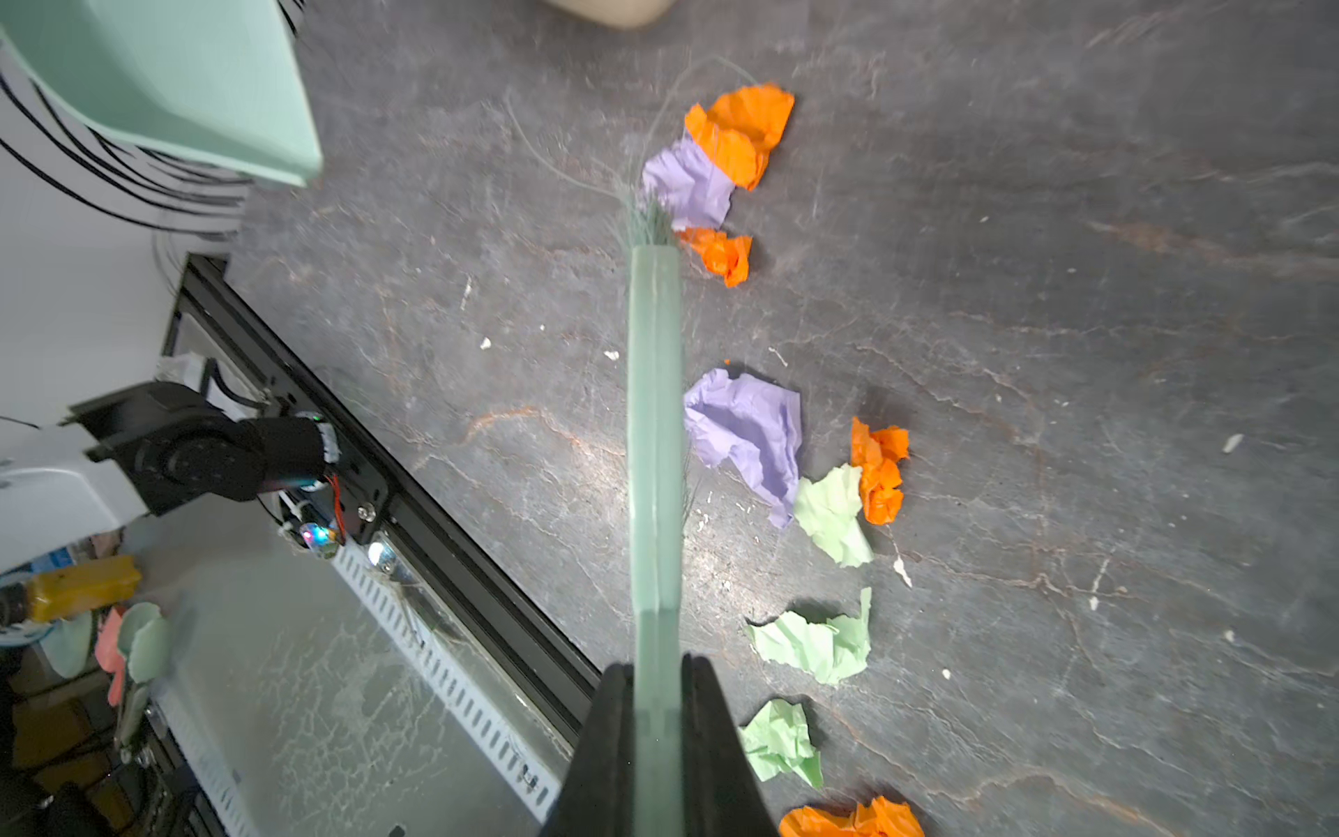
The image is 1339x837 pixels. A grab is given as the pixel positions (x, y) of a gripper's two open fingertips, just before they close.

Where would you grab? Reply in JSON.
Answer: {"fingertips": [[831, 465], [925, 476]]}

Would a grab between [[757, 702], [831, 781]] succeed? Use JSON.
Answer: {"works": true}

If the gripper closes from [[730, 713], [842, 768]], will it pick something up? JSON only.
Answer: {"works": true}

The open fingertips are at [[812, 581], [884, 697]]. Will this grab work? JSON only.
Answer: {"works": true}

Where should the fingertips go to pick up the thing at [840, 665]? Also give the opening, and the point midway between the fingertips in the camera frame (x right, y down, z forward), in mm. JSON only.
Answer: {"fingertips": [[823, 595], [872, 684]], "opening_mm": 52, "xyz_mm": [113, 121, 273]}

